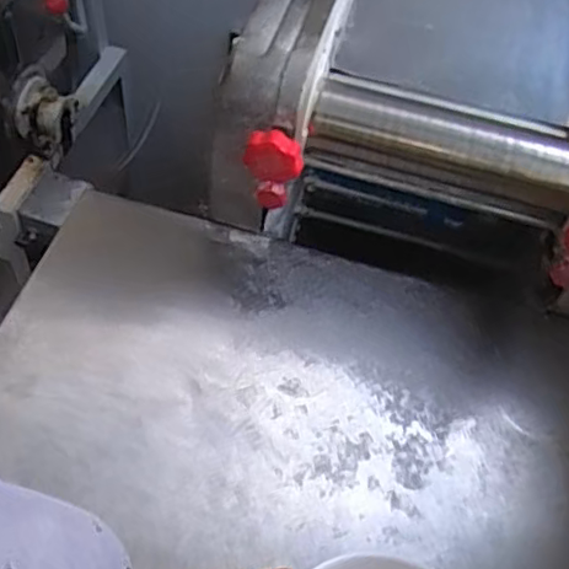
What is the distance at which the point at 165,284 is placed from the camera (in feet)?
2.112

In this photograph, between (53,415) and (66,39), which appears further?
(66,39)

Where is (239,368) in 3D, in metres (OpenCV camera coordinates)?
(-0.038, 0.069, 0.599)

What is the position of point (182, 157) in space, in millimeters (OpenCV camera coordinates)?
(-208, -258, 1429)

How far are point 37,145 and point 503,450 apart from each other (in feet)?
2.604

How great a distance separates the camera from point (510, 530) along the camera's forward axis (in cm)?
55.1

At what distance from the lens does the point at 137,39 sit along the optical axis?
1.275 metres

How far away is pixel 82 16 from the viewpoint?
1095 mm

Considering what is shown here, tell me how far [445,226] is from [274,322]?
0.237m

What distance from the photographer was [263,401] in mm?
586

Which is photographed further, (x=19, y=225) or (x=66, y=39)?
(x=66, y=39)

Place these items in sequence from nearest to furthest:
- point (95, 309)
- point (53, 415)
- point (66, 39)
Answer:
1. point (53, 415)
2. point (95, 309)
3. point (66, 39)

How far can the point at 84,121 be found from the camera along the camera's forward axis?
113.0 cm

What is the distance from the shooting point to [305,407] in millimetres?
591

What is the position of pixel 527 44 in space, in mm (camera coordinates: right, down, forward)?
(213, -210, 612)

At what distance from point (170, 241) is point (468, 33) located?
33.2 centimetres

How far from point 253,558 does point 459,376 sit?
231 millimetres

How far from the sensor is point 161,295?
0.636 metres

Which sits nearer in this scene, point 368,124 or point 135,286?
point 368,124

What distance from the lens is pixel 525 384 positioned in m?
0.622

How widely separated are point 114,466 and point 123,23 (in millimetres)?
942

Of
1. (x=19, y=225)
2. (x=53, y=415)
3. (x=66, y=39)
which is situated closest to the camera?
(x=53, y=415)

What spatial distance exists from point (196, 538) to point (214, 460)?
0.058 metres
